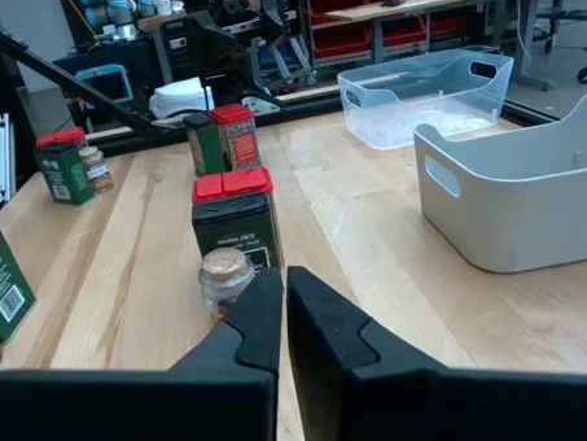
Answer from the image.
**Which vertical direction in the frame gets the red lid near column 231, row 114 over to the white bin near column 537, row 193?**
down

**Relative to the white bin near column 537, row 193, which way is the red lid in the photo: right or left?**
left

**in terms of distance from the camera, is the white bin near column 537, row 193 farther or closer than the red lid?**
closer

